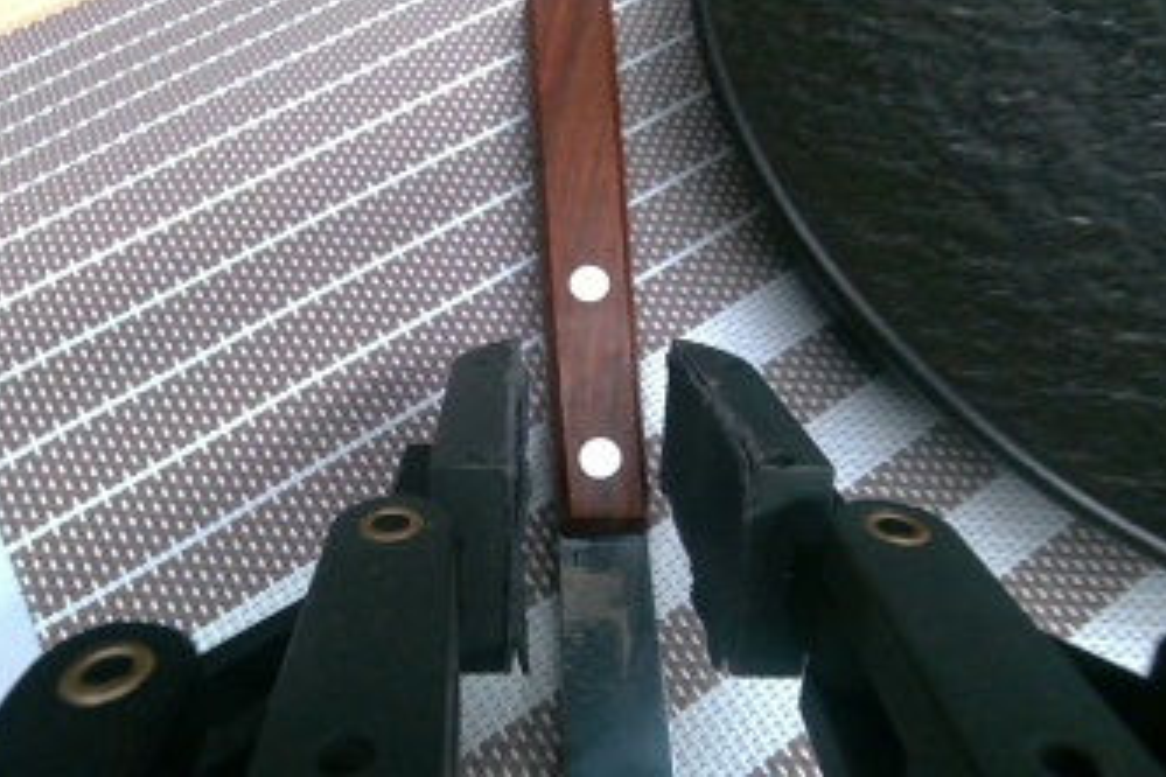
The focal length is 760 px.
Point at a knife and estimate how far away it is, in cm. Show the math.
Location: (614, 715)
Opposite edges: (552, 384), (635, 379)
Size in the image = √((635 − 552)² + (384 − 379)²) = 83 px
True size ≈ 1.2 cm
Distance = focal length × true size / size in the image = 760 × 1.2 / 83 = 11.0 cm
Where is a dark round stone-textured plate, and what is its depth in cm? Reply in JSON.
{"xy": [996, 99], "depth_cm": 12.9}
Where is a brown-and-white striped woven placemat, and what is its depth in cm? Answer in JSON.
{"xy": [222, 180], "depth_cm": 13.3}
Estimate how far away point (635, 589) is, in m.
0.106
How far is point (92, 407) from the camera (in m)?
0.118
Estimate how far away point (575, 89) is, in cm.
12.7
